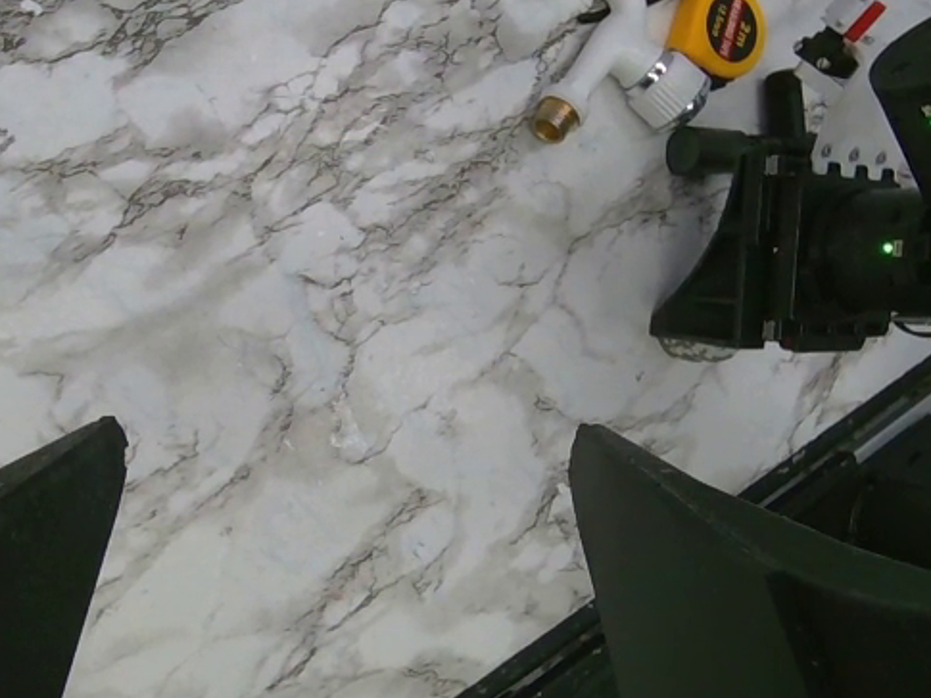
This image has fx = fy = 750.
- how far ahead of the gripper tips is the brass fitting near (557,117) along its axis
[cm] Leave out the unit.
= 26.3
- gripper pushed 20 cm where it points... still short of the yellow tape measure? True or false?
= True
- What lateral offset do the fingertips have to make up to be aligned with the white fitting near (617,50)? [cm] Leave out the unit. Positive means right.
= 13.6
